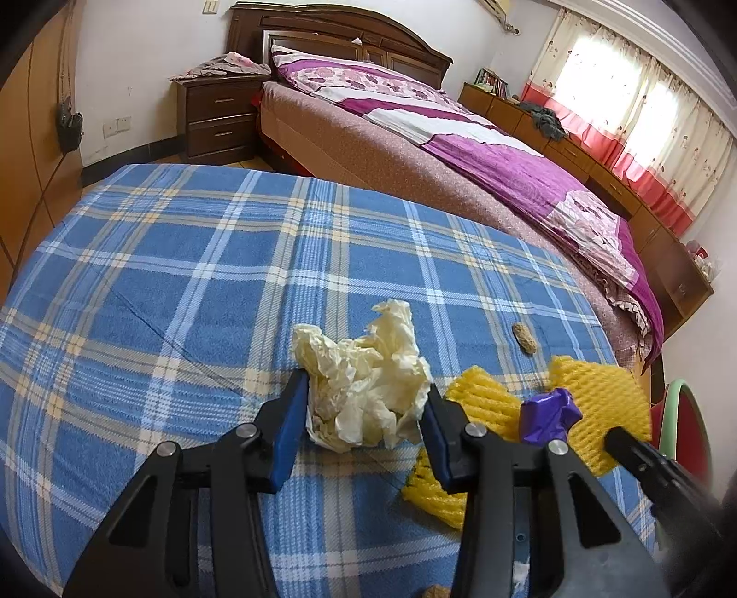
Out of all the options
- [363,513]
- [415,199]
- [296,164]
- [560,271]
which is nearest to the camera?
[363,513]

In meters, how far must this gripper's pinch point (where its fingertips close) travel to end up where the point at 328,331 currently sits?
0.034

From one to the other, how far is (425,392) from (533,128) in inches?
125.72

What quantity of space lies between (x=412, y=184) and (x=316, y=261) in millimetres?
654

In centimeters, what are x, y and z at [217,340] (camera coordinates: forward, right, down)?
(12.7, -7.3, 1.8)

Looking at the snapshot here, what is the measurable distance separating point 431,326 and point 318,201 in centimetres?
14.0

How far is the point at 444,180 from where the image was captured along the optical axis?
0.681m

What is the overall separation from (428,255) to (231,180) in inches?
7.31

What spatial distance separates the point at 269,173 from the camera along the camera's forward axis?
9.31 inches

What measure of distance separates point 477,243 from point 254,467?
0.263 metres

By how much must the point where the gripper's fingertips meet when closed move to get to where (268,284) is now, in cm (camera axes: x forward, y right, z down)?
(2.7, -5.6, -4.7)

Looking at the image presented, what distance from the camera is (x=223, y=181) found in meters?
0.213

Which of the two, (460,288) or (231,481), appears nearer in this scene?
(231,481)

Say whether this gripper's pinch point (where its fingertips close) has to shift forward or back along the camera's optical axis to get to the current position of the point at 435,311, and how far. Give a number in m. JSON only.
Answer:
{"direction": "forward", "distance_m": 0.051}

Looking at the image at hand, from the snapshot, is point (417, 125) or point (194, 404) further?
point (417, 125)

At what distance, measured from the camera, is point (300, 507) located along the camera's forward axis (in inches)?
3.55

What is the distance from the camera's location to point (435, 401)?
89mm

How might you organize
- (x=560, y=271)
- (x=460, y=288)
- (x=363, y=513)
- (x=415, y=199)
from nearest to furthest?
(x=363, y=513)
(x=460, y=288)
(x=560, y=271)
(x=415, y=199)

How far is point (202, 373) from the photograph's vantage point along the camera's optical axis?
0.114 meters

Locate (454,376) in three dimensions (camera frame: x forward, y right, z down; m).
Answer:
(0.153, 0.051, 0.041)

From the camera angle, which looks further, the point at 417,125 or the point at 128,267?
the point at 417,125

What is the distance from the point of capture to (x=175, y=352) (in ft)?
0.376

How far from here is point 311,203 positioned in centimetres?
22.1

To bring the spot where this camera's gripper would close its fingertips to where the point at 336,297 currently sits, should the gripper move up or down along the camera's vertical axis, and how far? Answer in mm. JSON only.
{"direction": "up", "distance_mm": 39}

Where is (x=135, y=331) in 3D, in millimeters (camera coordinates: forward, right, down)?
(112, -121, 14)

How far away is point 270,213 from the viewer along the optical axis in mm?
199

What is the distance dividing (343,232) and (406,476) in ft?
0.546
